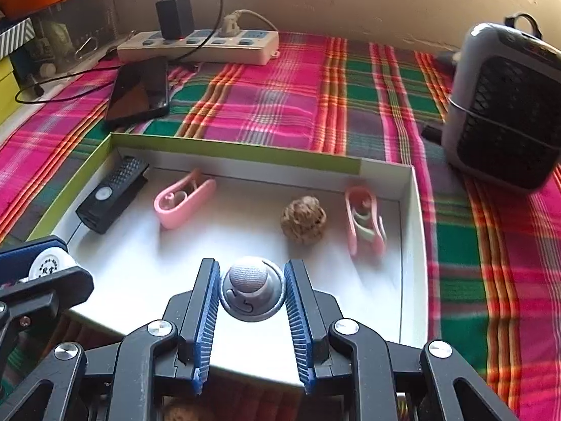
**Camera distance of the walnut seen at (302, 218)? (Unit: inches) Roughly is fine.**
Maybe 7 inches.

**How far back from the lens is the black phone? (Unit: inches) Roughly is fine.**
Around 13 inches.

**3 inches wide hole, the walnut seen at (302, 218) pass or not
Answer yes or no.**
Yes.

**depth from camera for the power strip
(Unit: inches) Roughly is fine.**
Close to 15 inches.

